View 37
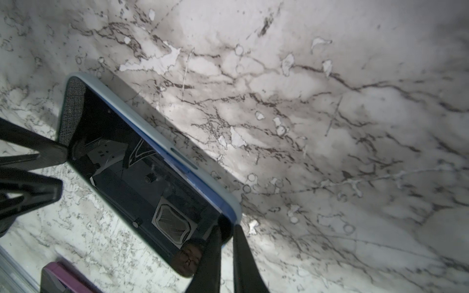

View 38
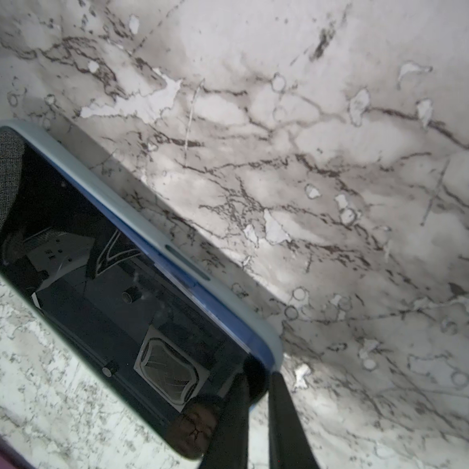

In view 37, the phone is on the left.
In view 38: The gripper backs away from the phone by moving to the right.
